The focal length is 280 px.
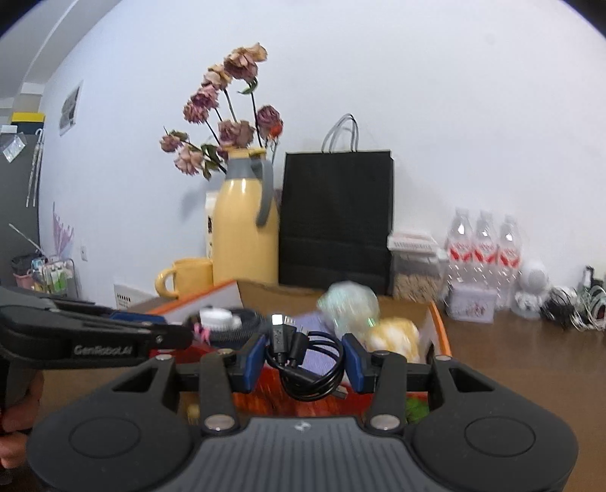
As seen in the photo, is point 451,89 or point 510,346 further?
point 451,89

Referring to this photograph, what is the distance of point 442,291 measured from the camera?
1.803ft

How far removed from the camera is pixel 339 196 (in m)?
0.59

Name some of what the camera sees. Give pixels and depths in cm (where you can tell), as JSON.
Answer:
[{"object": "coiled black USB cable", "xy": [307, 363]}, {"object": "brown wooden table", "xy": [523, 363], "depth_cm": 31.8}]

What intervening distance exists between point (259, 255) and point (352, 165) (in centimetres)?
27.0

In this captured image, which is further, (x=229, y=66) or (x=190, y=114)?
(x=190, y=114)

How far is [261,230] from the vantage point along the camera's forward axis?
531mm

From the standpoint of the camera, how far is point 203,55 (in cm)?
74.7

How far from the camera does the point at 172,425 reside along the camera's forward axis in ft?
0.17

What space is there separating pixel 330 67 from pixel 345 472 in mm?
833

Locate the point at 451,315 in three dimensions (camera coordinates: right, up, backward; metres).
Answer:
(0.299, -0.085, -0.513)

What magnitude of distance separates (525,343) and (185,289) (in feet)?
2.24

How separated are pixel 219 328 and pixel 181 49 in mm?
1124

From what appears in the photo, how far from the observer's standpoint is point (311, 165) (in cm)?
60.4

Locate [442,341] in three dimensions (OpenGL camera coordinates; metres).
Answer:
(0.143, -0.071, -0.259)

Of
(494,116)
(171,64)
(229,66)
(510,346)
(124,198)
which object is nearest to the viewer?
(510,346)

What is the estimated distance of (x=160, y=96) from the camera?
85.3 centimetres

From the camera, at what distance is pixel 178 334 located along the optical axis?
0.481ft
